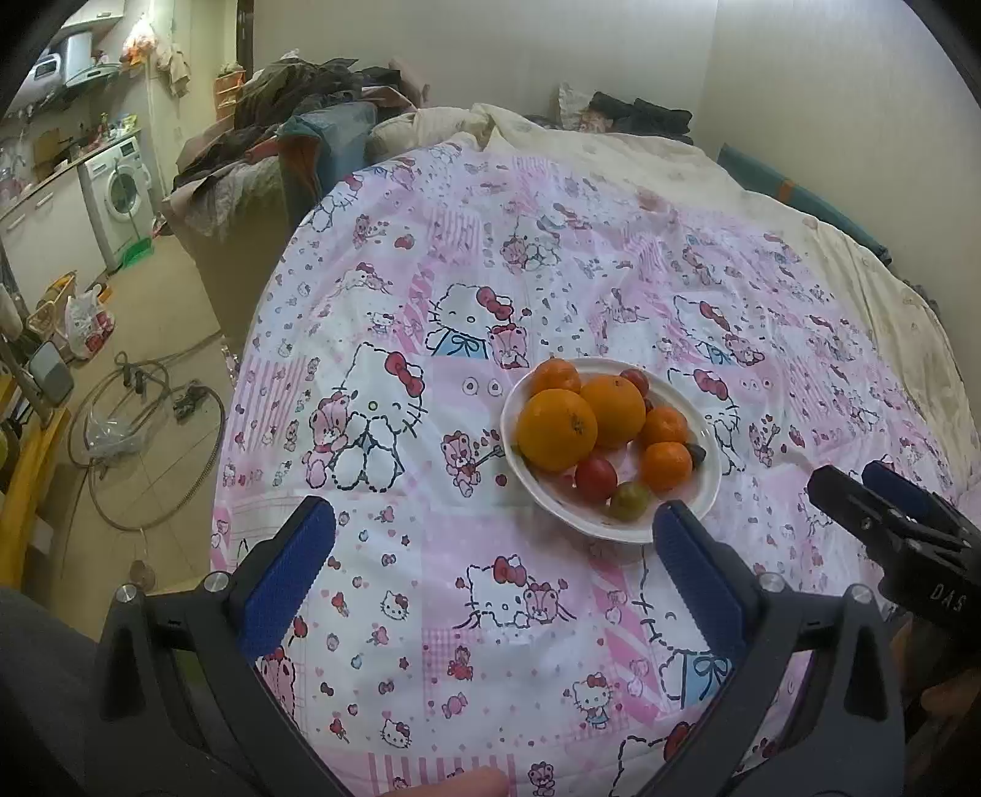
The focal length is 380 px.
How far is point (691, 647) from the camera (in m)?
0.19
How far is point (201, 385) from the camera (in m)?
0.89
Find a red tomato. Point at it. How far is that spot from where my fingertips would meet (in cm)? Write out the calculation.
Where the fingertips would meet: pixel (492, 491), depth ~ 13.1 cm
Red tomato: pixel (594, 474), depth ~ 26.9 cm
Forward = object depth - fingertip depth = 26.9 - 13.1 = 13.8 cm
Right of the fingertips ~ 7.5 cm
Down from the fingertips ~ 2.6 cm
Total distance = sqrt(forward**2 + right**2 + down**2) = sqrt(13.8**2 + 7.5**2 + 2.6**2) = 15.9 cm
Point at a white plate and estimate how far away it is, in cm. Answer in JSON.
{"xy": [706, 482], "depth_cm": 27.6}
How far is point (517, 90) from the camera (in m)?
1.22
